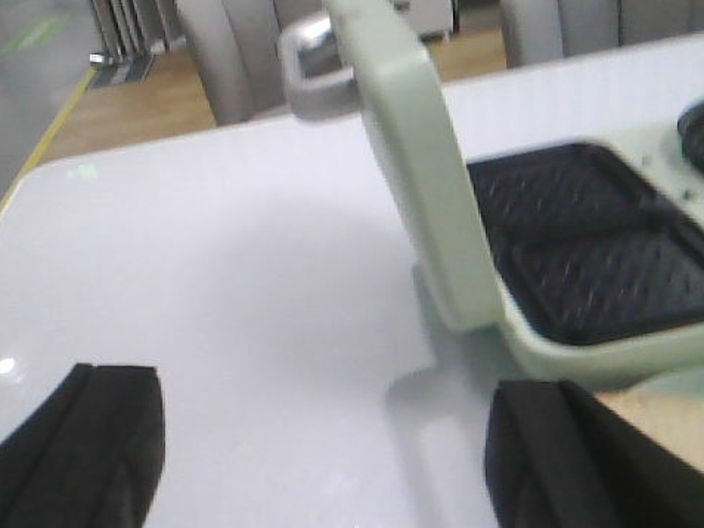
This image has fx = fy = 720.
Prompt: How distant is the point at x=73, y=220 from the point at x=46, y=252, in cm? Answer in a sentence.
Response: The distance of the point at x=46, y=252 from the point at x=73, y=220 is about 6.0 centimeters.

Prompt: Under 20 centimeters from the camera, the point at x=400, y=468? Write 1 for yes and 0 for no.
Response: 0

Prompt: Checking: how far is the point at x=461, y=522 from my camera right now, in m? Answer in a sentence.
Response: The z-distance from the camera to the point at x=461, y=522 is 0.397 meters.

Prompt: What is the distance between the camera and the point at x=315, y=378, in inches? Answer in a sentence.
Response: The point at x=315, y=378 is at a depth of 20.0 inches.

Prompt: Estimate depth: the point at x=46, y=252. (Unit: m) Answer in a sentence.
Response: The point at x=46, y=252 sits 0.718 meters from the camera.

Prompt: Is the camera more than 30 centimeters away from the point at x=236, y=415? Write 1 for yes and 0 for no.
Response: 1

